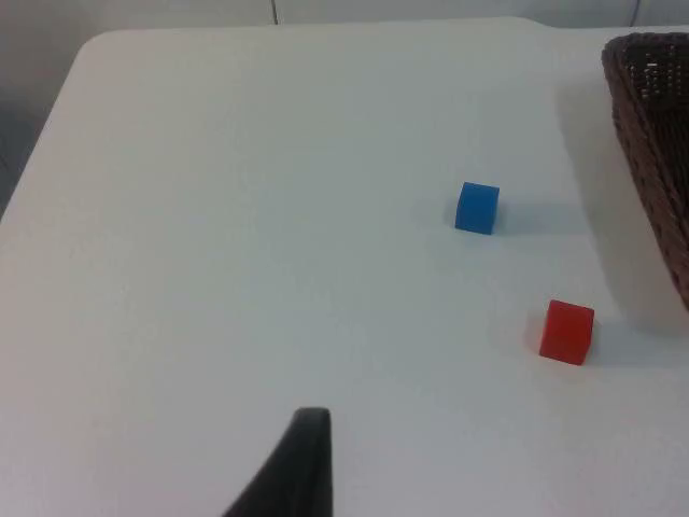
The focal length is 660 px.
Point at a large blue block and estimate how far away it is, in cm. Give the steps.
Location: (477, 207)
Endpoints: (473, 230), (481, 185)
Apparent size = sqrt((481 - 473)^2 + (230 - 185)^2) = 46 px
Actual size: about 3.7 cm
Distance from the camera = focal length * actual size / apparent size = 660 * 3.7 / 46 = 53.1 cm
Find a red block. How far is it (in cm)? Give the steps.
Location: (565, 341)
Endpoints: (561, 360), (574, 304)
Apparent size = sqrt((574 - 561)^2 + (360 - 304)^2) = 57 px
Actual size: about 3.9 cm
Distance from the camera = focal length * actual size / apparent size = 660 * 3.9 / 57 = 45.2 cm
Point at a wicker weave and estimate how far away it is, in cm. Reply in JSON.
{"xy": [647, 65], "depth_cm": 58.6}
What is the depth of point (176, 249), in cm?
53.5
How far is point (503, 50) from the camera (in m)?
0.706
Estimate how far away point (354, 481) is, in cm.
40.5
